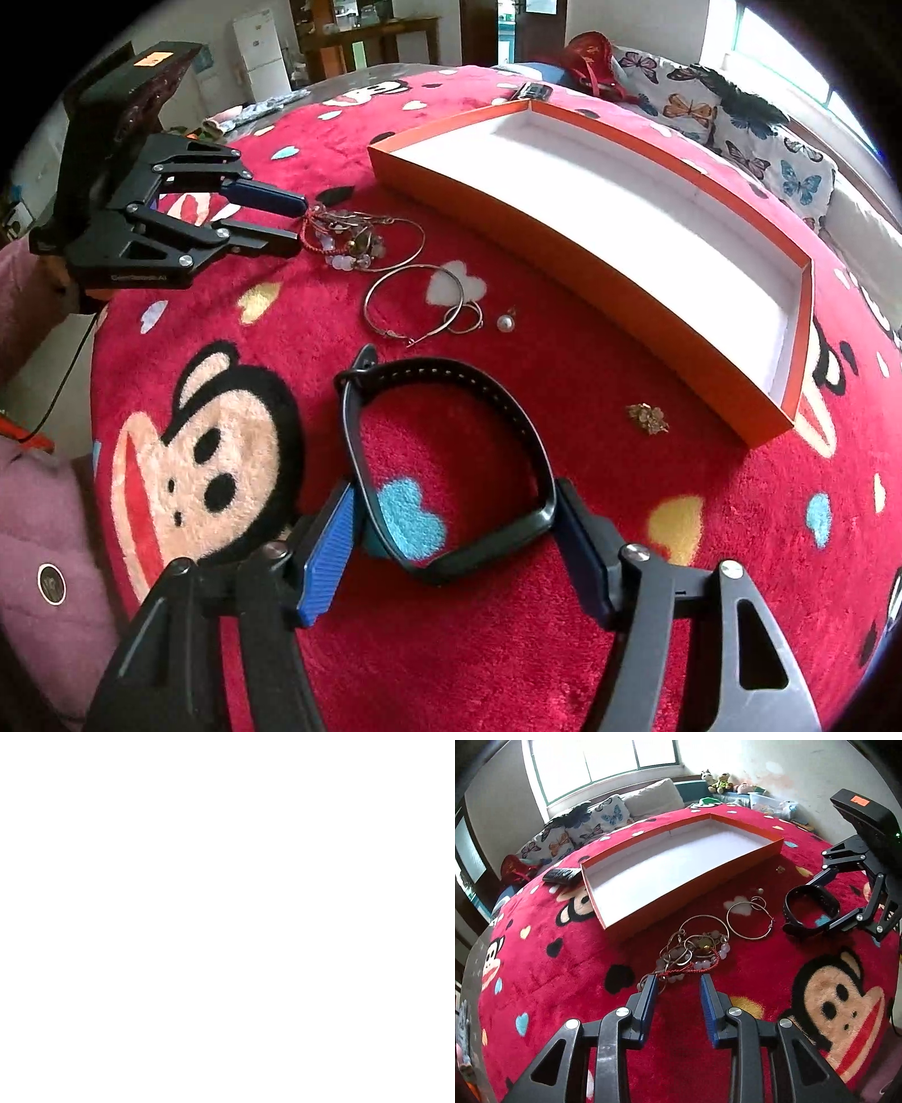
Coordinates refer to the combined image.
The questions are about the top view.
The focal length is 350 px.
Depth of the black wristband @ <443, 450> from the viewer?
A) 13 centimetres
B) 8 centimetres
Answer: A
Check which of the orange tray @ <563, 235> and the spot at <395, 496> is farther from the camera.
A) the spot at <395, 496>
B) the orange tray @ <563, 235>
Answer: B
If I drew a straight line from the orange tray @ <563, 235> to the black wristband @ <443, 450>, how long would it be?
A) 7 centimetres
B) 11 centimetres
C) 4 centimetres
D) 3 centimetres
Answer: B
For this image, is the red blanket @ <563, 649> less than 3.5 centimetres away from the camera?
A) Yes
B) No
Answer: B
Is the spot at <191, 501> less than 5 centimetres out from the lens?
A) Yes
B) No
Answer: B
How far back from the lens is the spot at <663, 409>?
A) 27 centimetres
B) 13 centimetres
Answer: B
